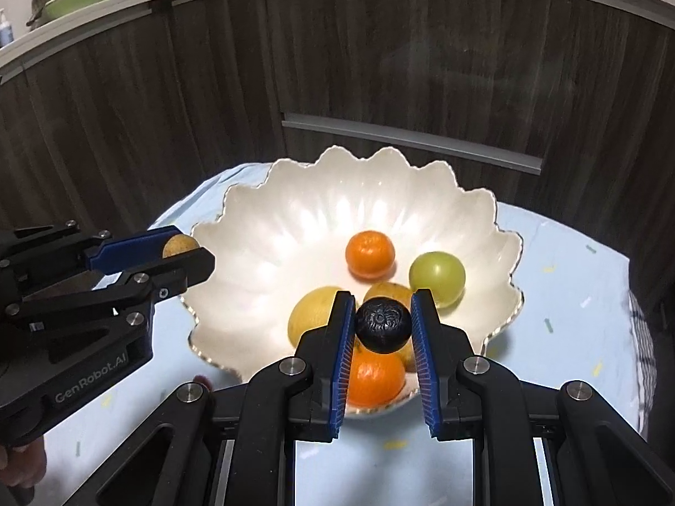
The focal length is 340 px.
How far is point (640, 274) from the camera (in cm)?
62.5
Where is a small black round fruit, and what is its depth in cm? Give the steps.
Position in the image: (384, 324)
Endpoints: (383, 296), (383, 354)
Size in the image = 354 − 296 = 58 px
True size ≈ 2.0 cm
Depth = focal length × true size ÷ size in the image = 340 × 2.0 ÷ 58 = 11.7 cm
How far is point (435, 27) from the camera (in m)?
0.52
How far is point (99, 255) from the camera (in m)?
0.12
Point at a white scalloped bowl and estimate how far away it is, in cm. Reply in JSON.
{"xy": [266, 228], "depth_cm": 34.2}
